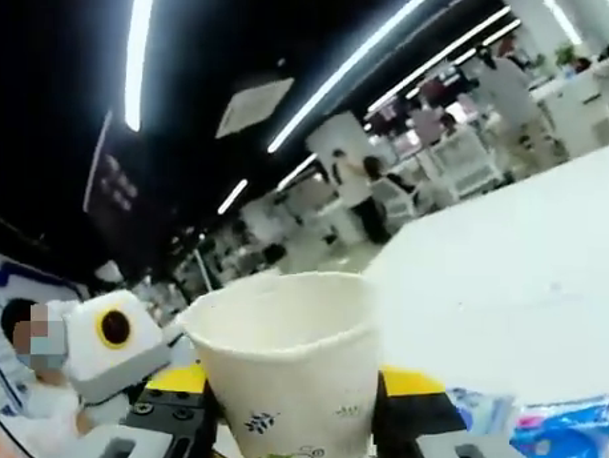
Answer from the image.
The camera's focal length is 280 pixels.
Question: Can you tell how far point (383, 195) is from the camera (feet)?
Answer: 9.9 ft

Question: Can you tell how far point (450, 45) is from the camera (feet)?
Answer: 12.2 ft

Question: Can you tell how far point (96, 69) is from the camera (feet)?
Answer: 4.9 ft

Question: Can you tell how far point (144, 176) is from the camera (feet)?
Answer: 2.3 ft

